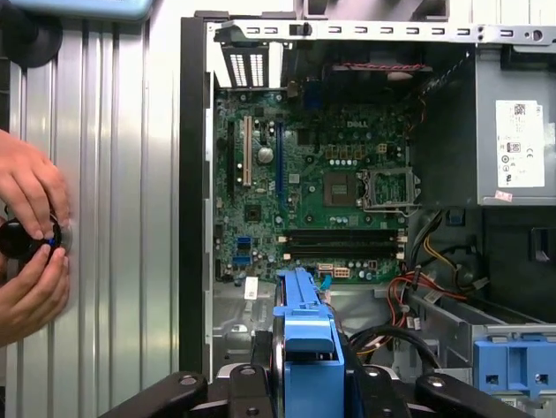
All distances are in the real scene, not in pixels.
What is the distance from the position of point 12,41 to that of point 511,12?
65.6 cm

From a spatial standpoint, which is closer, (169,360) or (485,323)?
(485,323)

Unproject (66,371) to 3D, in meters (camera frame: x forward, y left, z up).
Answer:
(0.448, 0.275, -0.212)

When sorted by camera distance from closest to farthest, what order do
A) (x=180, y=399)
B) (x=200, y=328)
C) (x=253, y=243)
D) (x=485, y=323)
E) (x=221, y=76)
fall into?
1. (x=180, y=399)
2. (x=200, y=328)
3. (x=485, y=323)
4. (x=221, y=76)
5. (x=253, y=243)

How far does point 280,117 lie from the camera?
44.3cm

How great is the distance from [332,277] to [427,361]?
14.2 centimetres

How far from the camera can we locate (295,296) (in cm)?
18.0

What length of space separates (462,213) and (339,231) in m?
0.168

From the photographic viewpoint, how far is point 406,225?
0.449 metres

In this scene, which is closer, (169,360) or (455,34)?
(455,34)

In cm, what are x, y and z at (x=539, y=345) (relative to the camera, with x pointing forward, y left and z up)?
(29.2, -22.2, -11.6)

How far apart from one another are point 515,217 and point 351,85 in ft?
0.803

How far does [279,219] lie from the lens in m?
0.438

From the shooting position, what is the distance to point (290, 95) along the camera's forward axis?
16.67 inches

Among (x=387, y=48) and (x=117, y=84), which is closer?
(x=387, y=48)

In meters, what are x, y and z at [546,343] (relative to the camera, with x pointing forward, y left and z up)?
(0.295, -0.231, -0.115)

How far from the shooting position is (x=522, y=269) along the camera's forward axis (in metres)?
0.381

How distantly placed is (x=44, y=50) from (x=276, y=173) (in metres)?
0.343

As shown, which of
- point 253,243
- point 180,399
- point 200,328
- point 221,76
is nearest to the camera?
point 180,399

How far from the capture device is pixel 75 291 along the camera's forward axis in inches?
17.78

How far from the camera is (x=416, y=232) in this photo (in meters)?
0.453

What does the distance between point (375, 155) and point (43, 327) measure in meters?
0.484

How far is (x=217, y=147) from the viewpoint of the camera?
0.440 meters
